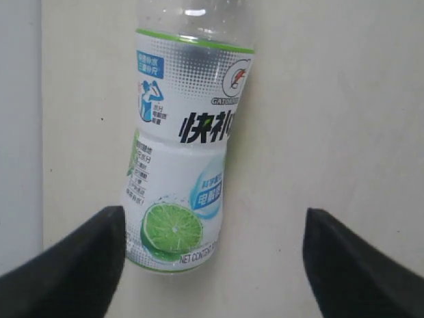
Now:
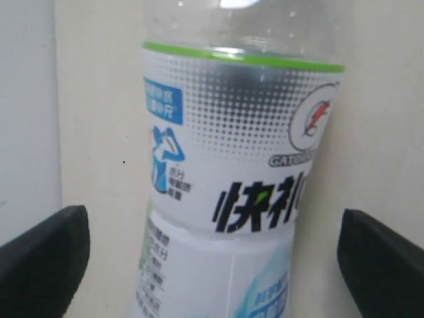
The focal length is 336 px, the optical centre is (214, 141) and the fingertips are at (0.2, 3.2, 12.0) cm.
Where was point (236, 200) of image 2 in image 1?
[192, 123]
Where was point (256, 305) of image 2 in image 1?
[202, 188]
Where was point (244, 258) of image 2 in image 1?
[196, 159]
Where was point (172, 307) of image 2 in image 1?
[153, 190]
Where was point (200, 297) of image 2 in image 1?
[170, 182]
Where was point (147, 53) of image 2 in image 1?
[142, 36]
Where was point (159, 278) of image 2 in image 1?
[144, 175]
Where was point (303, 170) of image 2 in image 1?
[230, 109]
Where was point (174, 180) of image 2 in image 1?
[156, 112]
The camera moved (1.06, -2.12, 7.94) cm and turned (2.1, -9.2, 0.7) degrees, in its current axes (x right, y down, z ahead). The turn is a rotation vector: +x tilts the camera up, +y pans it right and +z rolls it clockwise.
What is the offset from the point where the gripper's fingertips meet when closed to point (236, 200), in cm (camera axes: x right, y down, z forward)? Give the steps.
Match in image 1: (192, 123)
Lens distortion: small
Corrected for the turn = (192, 123) rotated by (-2.1, 9.2, -0.7) degrees = (246, 135)
Parallax in y = 135 - 200 = -65 px
Pixels from centre = 135 - 141 = -6 px
Depth = (focal length * move down - pixels from centre * move ahead) / parallax = (336 * (-2.12) - (-6) * 7.94) / (-65) = (-712.32 - (-47.64)) / (-65) = -664.68 / (-65) = 10.2 cm
Right of the camera = (x - centre x) * depth / focal length = (236 - 214) * 10.2 / 336 = 0.7 cm
Down from the camera = (y - centre y) * depth / focal length = (200 - 141) * 10.2 / 336 = 1.8 cm
From the fingertips = (right, down, depth) - fingertips = (0.7, 1.8, 10.2) - (0.2, 3.2, 12.0) = (0.5, -1.4, -1.8) cm
Would closing now pinch that exact spot? no
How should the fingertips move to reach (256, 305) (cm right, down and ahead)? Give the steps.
Match in image 1: (202, 188)
Lens distortion: small
Corrected for the turn = (202, 188) rotated by (-2.1, 9.2, -0.7) degrees = (257, 201)
Parallax in y = 201 - 305 = -104 px
Pixels from centre = 201 - 141 = 60 px
Depth = (focal length * move down - pixels from centre * move ahead) / parallax = (336 * (-2.12) - 60 * 7.94) / (-104) = (-712.32 - 476.4) / (-104) = -1188.72 / (-104) = 11.4 cm
Right of the camera = (x - centre x) * depth / focal length = (256 - 214) * 11.4 / 336 = 1.4 cm
Down from the camera = (y - centre y) * depth / focal length = (305 - 141) * 11.4 / 336 = 5.6 cm
From the fingertips = (right, down, depth) - fingertips = (1.4, 5.6, 11.4) - (0.2, 3.2, 12.0) = (1.2, 2.4, -0.6) cm
Would closing now pinch that exact spot? no
